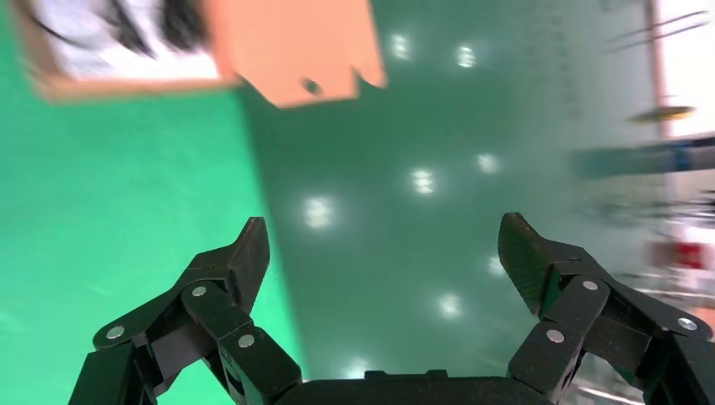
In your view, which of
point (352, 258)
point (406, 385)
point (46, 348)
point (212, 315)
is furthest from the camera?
point (352, 258)

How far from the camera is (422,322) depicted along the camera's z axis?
0.692 m

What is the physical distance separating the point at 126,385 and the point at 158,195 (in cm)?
37.0

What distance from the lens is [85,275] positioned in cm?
35.0

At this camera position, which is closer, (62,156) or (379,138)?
(62,156)

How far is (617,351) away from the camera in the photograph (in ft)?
0.315

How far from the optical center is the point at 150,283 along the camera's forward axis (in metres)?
0.388

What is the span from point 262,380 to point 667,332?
9.3cm

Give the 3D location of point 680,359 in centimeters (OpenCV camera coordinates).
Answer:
(6.9, 3.3, 7.9)

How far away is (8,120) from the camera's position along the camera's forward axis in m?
0.320

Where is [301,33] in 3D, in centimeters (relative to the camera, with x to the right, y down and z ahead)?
(-7.6, -22.5, 47.6)

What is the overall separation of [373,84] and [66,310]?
49.6 centimetres

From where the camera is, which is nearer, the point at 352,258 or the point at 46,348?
the point at 46,348

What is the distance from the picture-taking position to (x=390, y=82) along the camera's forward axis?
2.078 feet

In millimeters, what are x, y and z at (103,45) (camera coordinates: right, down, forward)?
(-259, -162, 368)

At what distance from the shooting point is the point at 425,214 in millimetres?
708

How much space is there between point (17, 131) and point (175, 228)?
159 millimetres

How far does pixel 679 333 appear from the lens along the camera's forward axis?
3.32 inches

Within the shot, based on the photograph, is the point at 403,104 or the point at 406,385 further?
the point at 403,104

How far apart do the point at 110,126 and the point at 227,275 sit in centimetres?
35.6

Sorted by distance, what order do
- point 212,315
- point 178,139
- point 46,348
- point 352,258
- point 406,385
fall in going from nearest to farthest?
point 406,385
point 212,315
point 46,348
point 178,139
point 352,258

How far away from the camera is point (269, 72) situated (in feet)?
1.516

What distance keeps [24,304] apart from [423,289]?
567 mm
